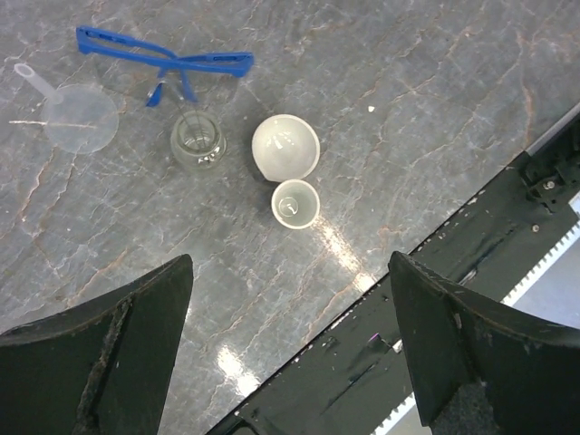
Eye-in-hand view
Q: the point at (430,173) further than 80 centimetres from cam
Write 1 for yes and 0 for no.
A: 0
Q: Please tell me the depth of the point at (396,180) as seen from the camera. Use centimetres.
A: 38.7 centimetres
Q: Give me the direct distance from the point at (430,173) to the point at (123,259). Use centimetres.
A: 32.9 centimetres
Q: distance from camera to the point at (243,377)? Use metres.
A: 0.344 metres
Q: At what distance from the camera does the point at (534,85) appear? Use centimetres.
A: 43.1 centimetres
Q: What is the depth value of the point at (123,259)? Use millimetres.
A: 325 millimetres
